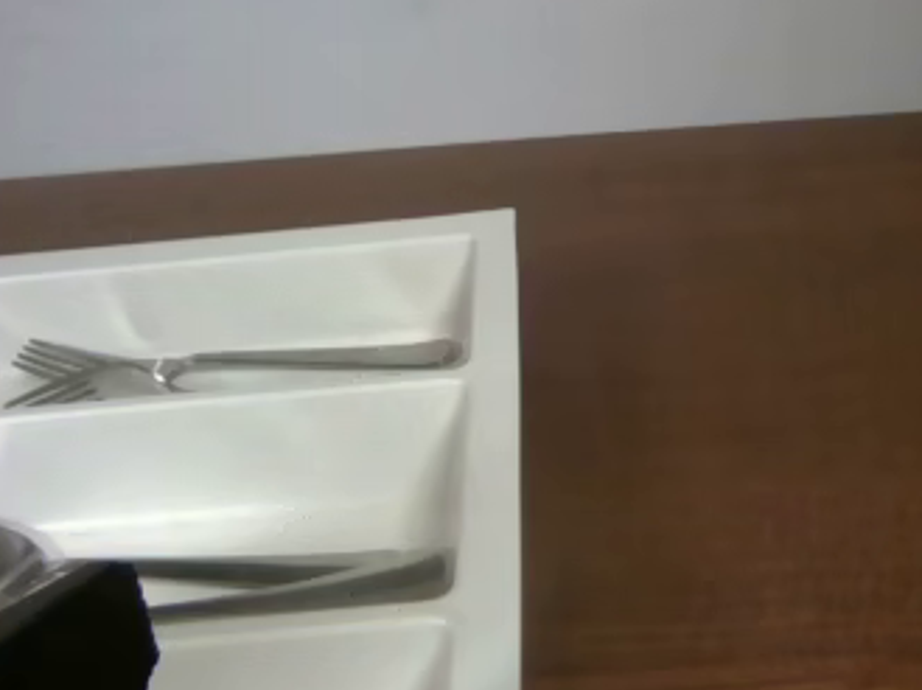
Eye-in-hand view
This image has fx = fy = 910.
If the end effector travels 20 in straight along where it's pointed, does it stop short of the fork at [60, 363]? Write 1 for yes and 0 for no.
0
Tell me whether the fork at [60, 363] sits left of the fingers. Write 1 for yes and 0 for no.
1
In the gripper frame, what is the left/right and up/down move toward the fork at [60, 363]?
9.2 in left / 5.4 in down
